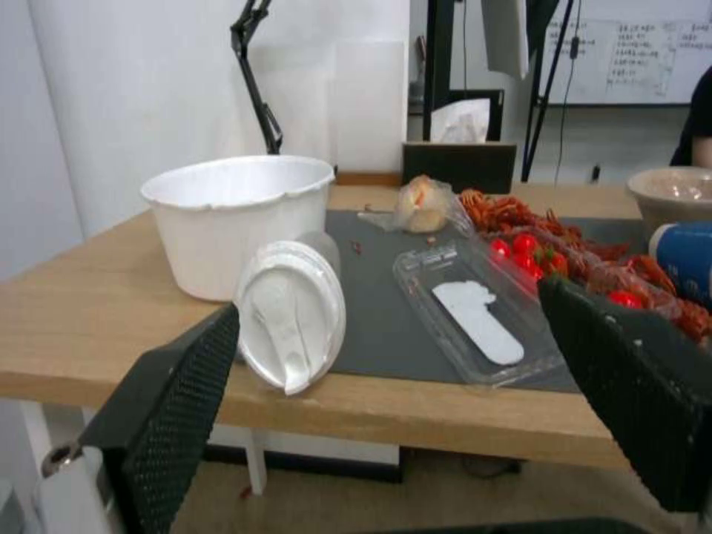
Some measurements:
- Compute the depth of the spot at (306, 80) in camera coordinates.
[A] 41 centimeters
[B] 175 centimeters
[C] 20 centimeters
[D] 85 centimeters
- D
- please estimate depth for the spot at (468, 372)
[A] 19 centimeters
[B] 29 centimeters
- B
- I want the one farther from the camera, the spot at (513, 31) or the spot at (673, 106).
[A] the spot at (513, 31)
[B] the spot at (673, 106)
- B
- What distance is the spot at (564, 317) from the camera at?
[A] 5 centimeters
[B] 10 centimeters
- B
